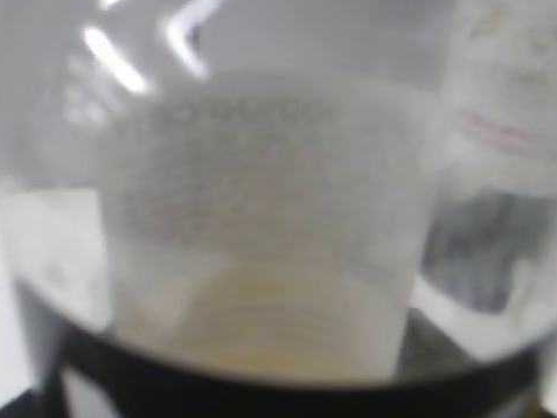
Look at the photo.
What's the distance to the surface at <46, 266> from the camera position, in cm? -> 21.9 cm
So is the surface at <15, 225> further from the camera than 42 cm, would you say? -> no
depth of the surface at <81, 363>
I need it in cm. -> 9.2 cm
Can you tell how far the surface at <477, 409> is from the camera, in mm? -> 83 mm
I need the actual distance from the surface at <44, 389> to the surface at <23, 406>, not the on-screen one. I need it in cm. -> 0.7 cm
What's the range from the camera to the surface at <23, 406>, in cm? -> 8.0 cm
